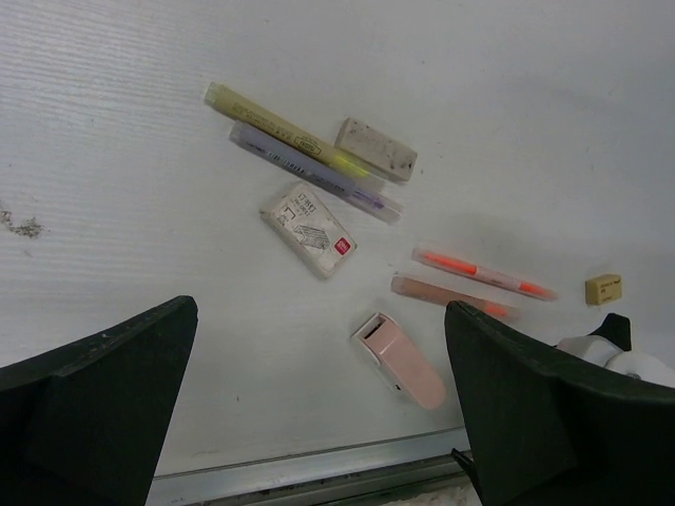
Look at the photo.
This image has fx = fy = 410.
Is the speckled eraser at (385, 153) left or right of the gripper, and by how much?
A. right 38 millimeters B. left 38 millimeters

A. right 38 millimeters

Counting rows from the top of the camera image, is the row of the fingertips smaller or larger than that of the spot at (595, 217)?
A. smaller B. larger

B. larger

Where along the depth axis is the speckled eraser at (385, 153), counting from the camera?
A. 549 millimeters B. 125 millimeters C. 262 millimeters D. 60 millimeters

C. 262 millimeters

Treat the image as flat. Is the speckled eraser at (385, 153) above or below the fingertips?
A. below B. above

B. above

